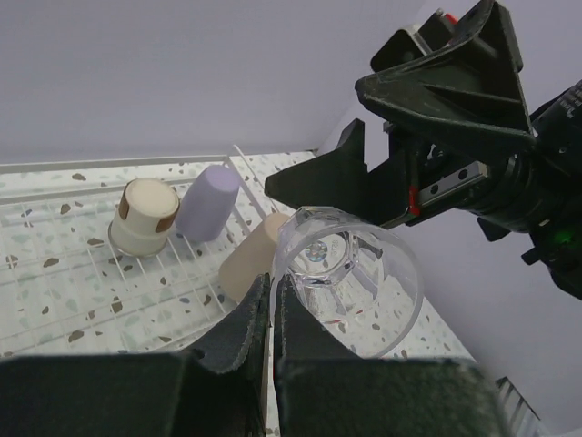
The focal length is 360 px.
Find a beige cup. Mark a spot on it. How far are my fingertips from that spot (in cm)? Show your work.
Where the fingertips would meet: pixel (277, 280), depth ≈ 14.8 cm
Beige cup: pixel (148, 207), depth ≈ 43.2 cm
Forward = object depth - fingertip depth = 43.2 - 14.8 = 28.4 cm
Right of the fingertips ≈ -17.3 cm
Down from the fingertips ≈ -4.2 cm
Total distance = sqrt(forward^2 + right^2 + down^2) = sqrt(28.4^2 + (-17.3)^2 + (-4.2)^2) = 33.5 cm
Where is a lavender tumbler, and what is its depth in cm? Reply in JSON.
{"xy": [209, 199], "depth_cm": 49.1}
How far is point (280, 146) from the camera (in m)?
0.91
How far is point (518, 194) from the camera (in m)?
0.24
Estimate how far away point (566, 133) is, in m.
0.22
